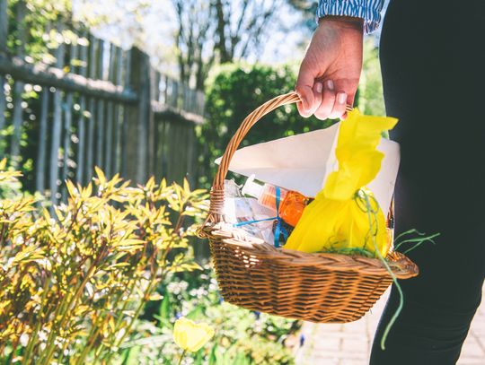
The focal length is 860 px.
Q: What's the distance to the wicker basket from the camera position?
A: 135 cm
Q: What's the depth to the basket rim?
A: 131 cm
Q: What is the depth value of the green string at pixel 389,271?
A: 128 cm
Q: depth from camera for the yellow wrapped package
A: 134 cm
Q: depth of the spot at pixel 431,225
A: 148 cm
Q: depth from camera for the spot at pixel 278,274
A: 136 cm
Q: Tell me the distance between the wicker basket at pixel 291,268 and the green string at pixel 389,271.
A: 16 cm
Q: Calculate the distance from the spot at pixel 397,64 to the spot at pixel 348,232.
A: 34 cm
